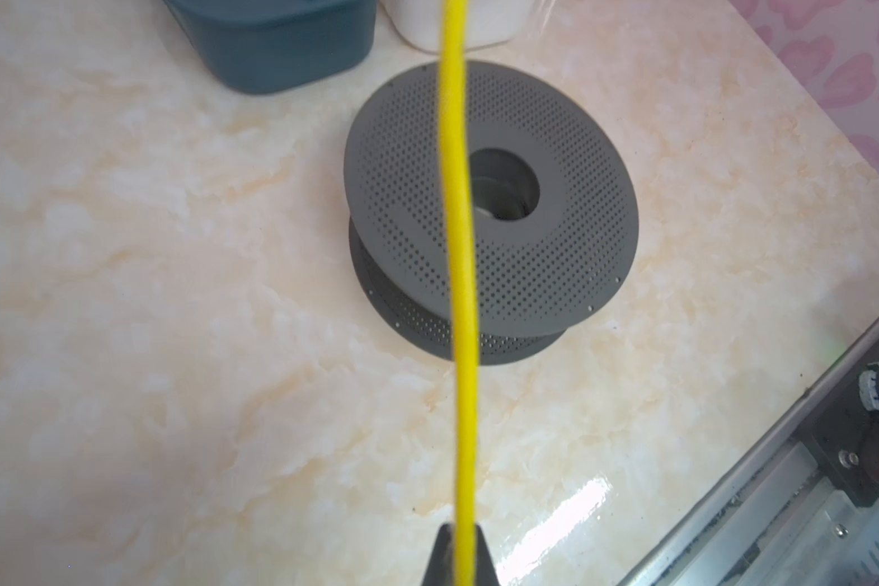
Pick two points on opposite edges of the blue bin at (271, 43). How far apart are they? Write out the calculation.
True size: about 13.1 cm
Edges: (193, 44), (371, 44)
Size in the image = 371 - 193 = 178 px
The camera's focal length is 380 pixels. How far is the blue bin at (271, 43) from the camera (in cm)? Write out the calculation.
Distance from the camera = focal length * true size / size in the image = 380 * 13.1 / 178 = 28.0 cm
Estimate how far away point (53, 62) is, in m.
0.277
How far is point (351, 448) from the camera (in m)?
0.239
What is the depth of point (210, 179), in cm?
27.4
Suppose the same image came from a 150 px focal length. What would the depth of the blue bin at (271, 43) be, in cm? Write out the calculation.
Distance from the camera = focal length * true size / size in the image = 150 * 13.1 / 178 = 11.0 cm
